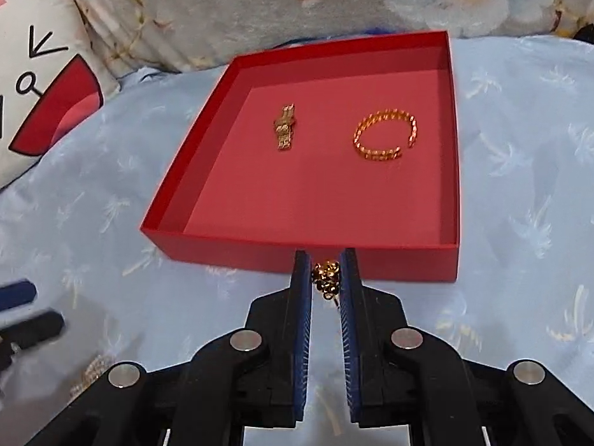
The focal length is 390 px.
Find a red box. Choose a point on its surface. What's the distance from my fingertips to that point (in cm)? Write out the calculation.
Where the fingertips would meet: pixel (330, 275), depth ≈ 12.9 cm
Red box: pixel (233, 202), depth ≈ 35.3 cm
Ahead = object depth − fingertip depth = 35.3 − 12.9 = 22.4 cm
Right of the fingertips ≈ -8.6 cm
Down from the fingertips ≈ -0.4 cm
Distance = √(ahead² + right² + down²) = √(22.4² + (-8.6)² + (-0.4)²) = 24.0 cm
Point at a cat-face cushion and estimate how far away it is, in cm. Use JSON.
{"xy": [11, 76], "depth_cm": 45.6}
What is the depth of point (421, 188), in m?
0.310
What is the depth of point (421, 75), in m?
0.401
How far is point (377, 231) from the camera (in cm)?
29.6
